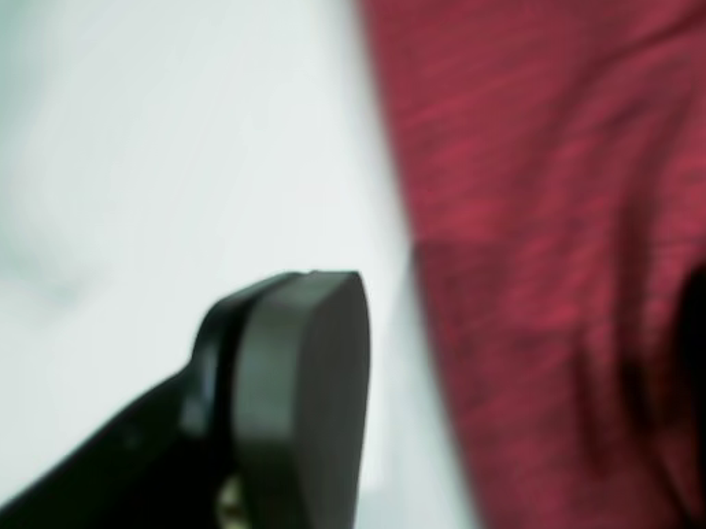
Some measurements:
Input: Is the gap between the camera and the spot at pixel (137, 44) smaller than 0.3 m?
Output: yes
Input: does the camera sit more than 0.3 m from the spot at pixel (189, 141)
Output: no
Input: Guess how far the spot at pixel (214, 248) is from the lens.
Output: 0.162 m
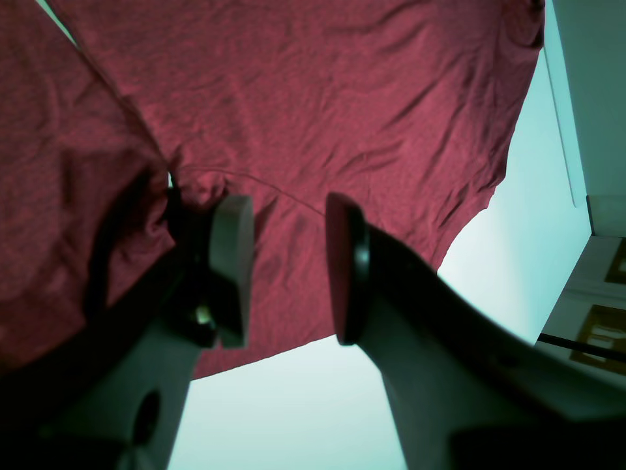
Input: Is the gap between the camera and the spot at pixel (287, 55) smaller than 0.1 m?
Output: no
Input: does the camera sit more than 0.3 m from the spot at pixel (41, 126)
Output: no
Input: Guess how far the spot at pixel (62, 273) is from the lens.
Output: 0.196 m
